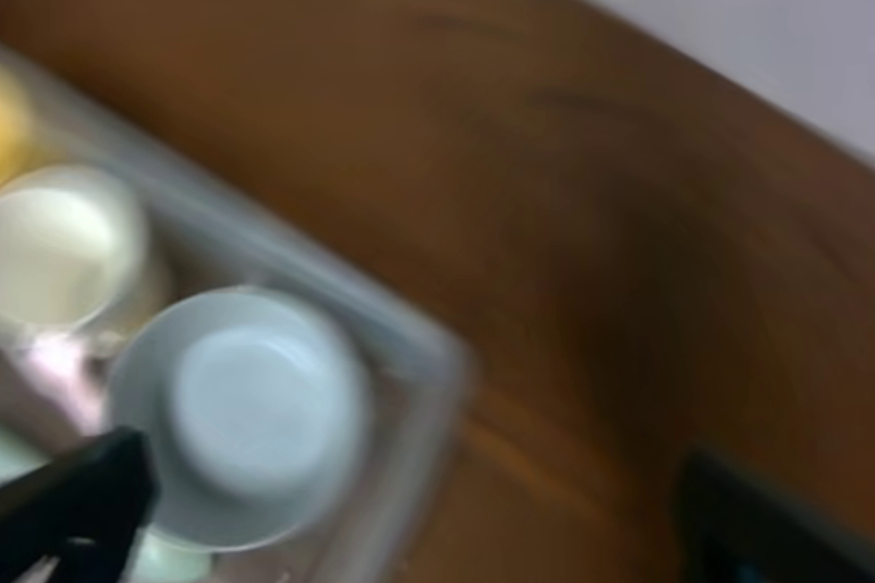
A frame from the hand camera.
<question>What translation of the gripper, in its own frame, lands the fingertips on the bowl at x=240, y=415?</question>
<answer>left by 92 mm, down by 136 mm, forward by 187 mm</answer>
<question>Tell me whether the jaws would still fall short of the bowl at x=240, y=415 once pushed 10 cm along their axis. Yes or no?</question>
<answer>yes</answer>
